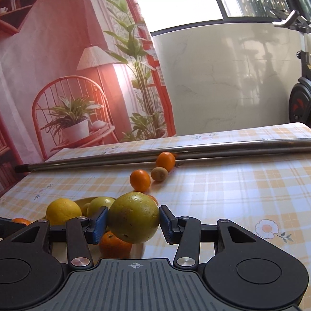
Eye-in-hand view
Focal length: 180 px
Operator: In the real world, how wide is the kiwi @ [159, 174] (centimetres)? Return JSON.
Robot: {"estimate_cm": 2.7}
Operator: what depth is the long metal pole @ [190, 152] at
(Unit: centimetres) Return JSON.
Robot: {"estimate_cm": 33.5}
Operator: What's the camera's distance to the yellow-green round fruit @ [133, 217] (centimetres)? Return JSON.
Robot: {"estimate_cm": 11.7}
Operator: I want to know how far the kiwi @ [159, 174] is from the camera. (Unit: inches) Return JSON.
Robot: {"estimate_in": 12.0}
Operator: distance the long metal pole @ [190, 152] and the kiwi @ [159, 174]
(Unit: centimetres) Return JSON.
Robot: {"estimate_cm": 8.3}
